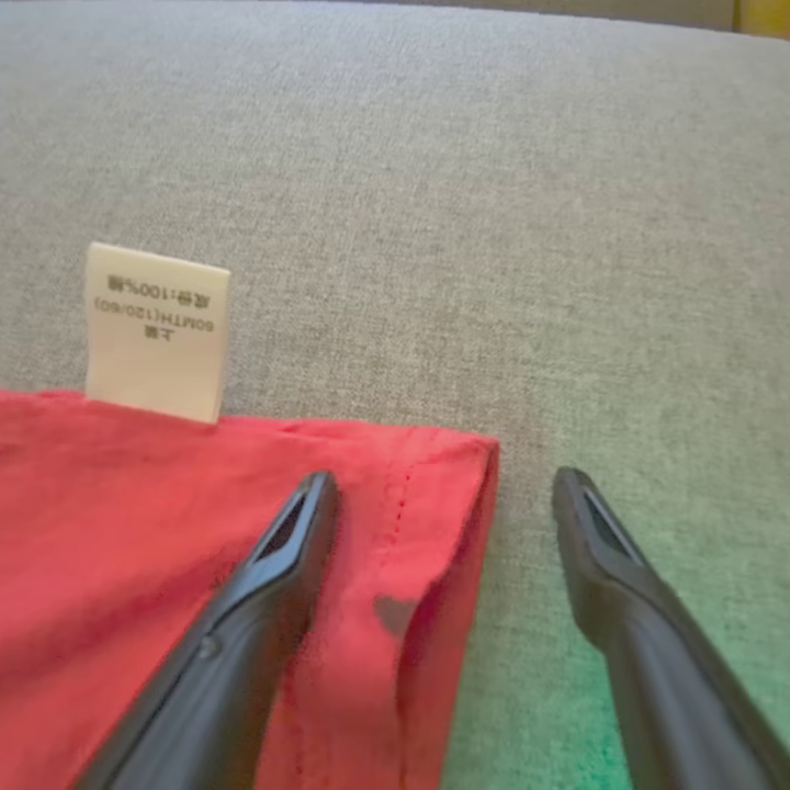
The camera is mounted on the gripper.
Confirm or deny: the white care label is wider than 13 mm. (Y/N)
Y
